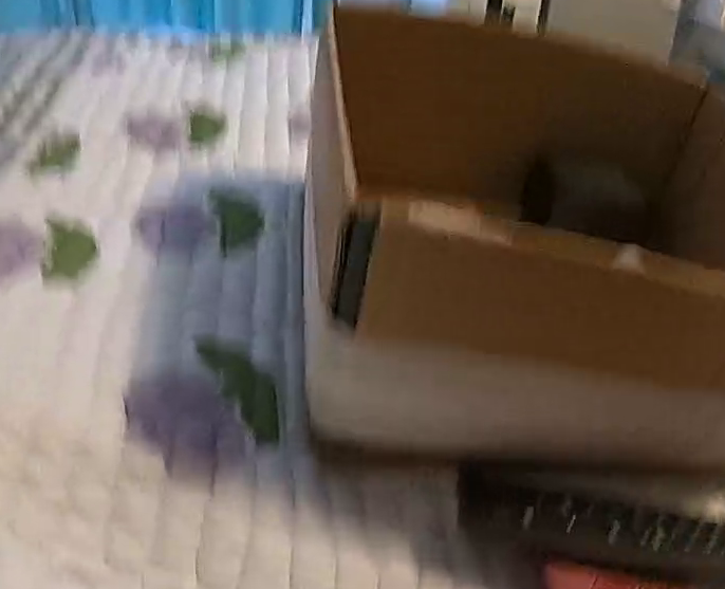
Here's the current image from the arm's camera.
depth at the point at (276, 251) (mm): 300
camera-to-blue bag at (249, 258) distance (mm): Blue bag not found.
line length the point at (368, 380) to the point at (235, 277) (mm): 110
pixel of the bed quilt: (109, 554)
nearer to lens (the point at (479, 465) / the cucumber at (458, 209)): Not visible.
